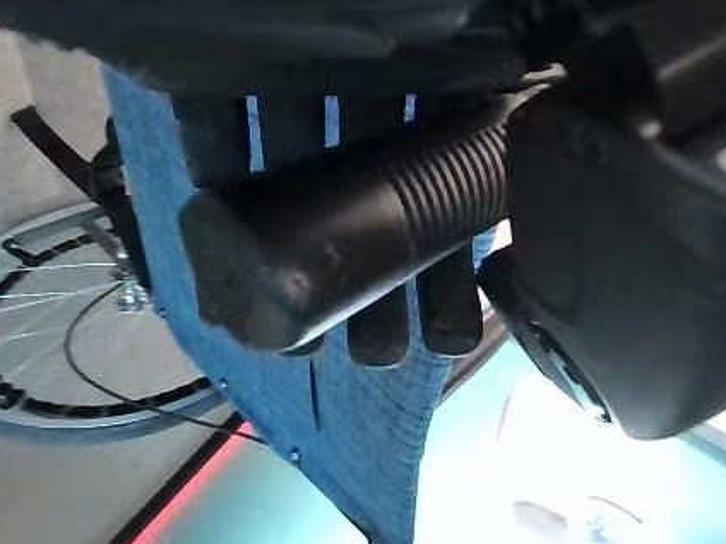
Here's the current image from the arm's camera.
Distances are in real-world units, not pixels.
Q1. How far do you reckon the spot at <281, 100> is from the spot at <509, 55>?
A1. ~0.042 m

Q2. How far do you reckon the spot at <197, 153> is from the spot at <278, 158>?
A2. ~0.016 m

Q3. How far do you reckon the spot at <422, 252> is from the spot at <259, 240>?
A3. ~0.030 m

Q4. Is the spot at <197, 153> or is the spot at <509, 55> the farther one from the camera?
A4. The spot at <197, 153>

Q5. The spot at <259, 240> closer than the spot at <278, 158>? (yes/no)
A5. Yes

